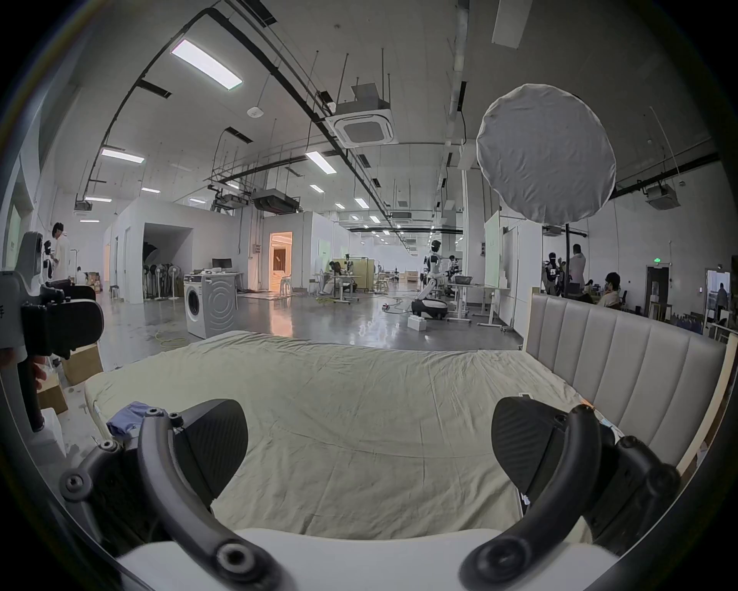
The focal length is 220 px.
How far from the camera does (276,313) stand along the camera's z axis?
176.20 inches

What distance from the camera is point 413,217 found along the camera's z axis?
26.755 ft

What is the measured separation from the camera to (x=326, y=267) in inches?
324.29

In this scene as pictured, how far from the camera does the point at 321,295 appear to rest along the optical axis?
22.699ft

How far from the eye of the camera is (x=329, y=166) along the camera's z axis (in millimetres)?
4582

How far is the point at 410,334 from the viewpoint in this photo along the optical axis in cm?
321.2

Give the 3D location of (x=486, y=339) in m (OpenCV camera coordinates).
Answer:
(1.688, 0.639, 2.826)

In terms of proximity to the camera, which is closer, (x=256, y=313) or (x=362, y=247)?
(x=256, y=313)

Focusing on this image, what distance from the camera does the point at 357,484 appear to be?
0.345 meters

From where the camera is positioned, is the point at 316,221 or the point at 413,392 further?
the point at 316,221

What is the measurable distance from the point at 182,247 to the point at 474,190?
31.912 feet

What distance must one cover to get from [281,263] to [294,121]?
5.163 metres

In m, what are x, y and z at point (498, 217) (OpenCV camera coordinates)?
(2.407, -1.456, 3.432)

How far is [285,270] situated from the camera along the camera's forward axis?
8.044 m

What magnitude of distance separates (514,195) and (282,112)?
6.244 m

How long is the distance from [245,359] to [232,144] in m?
8.018

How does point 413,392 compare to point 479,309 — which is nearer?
point 413,392

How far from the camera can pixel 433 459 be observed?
0.414 metres

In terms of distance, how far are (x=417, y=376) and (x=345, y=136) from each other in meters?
3.858

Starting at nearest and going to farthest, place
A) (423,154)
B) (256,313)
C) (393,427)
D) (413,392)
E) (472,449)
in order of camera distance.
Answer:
(472,449) < (393,427) < (413,392) < (256,313) < (423,154)

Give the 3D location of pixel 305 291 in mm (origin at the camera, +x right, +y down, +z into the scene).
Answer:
(-2299, -164, 7657)

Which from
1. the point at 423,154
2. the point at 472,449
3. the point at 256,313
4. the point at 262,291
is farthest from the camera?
the point at 262,291

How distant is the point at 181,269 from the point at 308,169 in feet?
20.012
